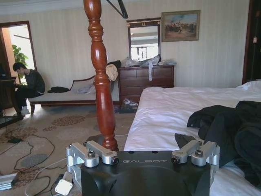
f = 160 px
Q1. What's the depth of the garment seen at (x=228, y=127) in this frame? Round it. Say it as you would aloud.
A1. forty-six centimetres

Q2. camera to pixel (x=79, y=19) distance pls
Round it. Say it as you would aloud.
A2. three hundred seventy-three centimetres

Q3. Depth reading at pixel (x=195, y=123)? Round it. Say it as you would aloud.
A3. sixty-seven centimetres

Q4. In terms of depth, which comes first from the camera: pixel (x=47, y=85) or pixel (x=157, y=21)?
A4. pixel (x=157, y=21)

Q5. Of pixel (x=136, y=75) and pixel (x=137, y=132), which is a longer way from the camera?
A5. pixel (x=136, y=75)

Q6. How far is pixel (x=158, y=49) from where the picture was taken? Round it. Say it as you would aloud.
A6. three hundred sixty-two centimetres

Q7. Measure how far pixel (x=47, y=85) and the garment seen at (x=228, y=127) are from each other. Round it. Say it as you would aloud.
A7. four hundred forty-six centimetres

